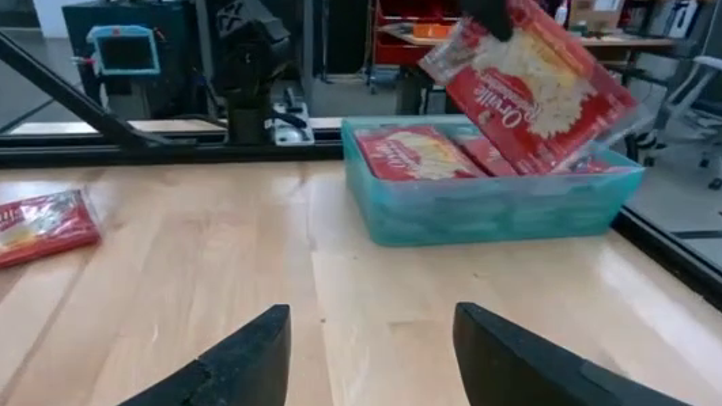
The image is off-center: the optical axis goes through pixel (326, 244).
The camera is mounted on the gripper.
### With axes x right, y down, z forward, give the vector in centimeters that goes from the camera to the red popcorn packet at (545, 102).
19.0, -12.6, 38.2

